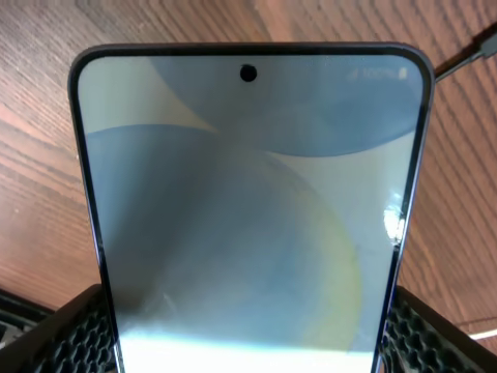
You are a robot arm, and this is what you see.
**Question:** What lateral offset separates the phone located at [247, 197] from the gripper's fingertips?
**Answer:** Right by 3 mm

